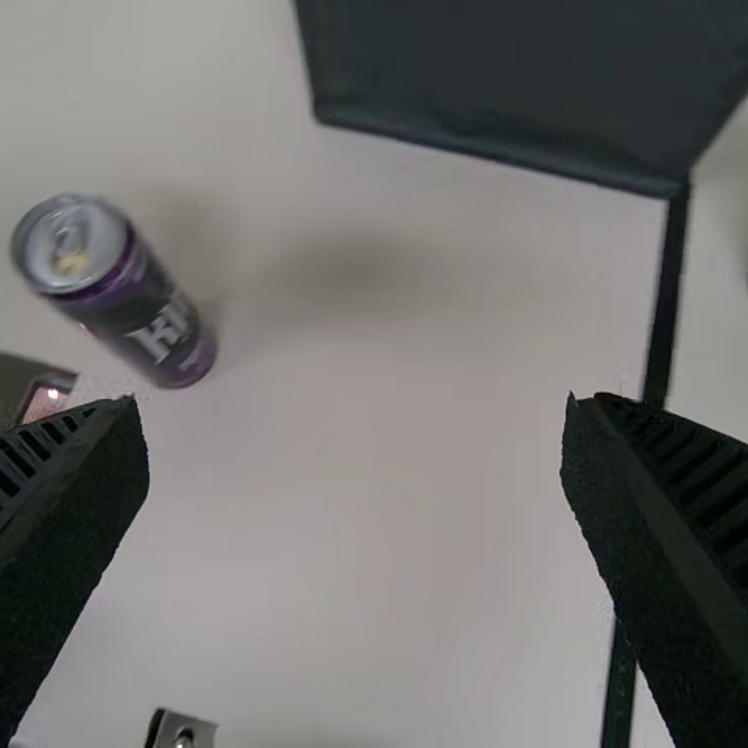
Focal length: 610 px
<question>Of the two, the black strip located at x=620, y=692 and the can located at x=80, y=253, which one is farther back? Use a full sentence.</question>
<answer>Of the black strip located at x=620, y=692 and the can located at x=80, y=253, the camera is farther from the black strip.</answer>
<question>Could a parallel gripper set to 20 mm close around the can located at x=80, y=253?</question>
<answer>No</answer>
